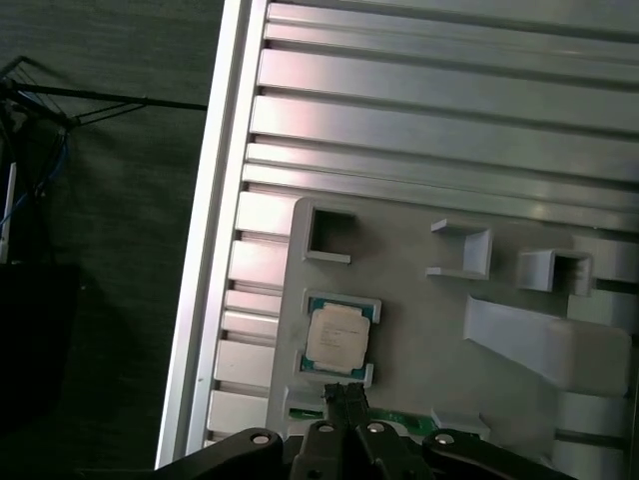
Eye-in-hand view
Input: What is the Euclidean distance between the cpu located at (338, 337) and the green memory stick located at (398, 417)?
Output: Best guess: 0.076 m.
Input: What is the Euclidean distance between the point at (407, 326) and the point at (261, 268)?
Output: Best guess: 0.123 m.
Input: What is the Euclidean distance between the point at (163, 219) and the point at (191, 111)?
Output: Best guess: 0.335 m.
Input: What is the Euclidean distance between the point at (261, 77) and the point at (530, 341)?
Output: Best guess: 0.271 m.
